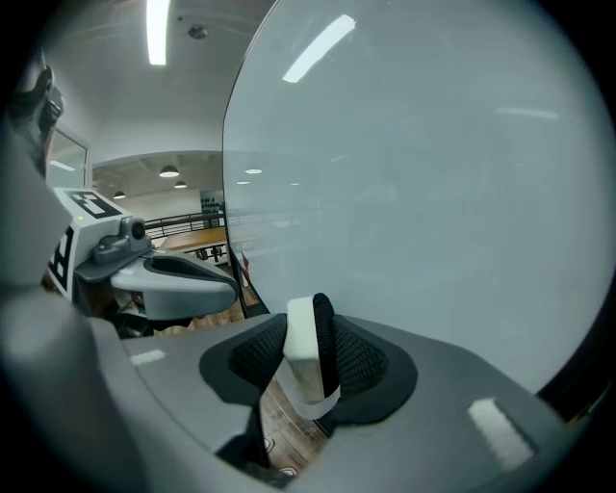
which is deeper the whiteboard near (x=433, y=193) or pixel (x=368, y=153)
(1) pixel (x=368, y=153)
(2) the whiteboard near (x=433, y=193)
1
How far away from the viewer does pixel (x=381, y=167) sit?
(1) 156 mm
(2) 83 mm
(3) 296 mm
2
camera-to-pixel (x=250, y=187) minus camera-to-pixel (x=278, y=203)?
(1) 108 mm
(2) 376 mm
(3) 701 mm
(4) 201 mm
1
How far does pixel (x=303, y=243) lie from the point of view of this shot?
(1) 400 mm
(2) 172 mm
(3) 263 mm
2
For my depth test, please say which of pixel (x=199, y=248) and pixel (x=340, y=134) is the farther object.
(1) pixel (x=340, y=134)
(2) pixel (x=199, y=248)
2
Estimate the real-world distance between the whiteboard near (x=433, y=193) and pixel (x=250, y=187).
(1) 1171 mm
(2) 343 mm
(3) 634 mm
2
